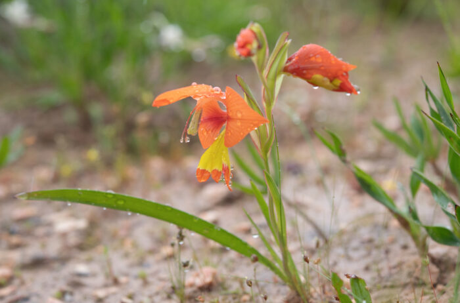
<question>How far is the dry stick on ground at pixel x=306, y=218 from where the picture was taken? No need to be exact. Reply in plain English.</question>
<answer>0.41 meters.</answer>
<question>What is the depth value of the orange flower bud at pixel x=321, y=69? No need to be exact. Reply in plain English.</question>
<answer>It's roughly 0.29 meters from the lens.</answer>
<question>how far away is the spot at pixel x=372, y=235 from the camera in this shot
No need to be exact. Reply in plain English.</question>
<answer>About 0.43 meters.</answer>
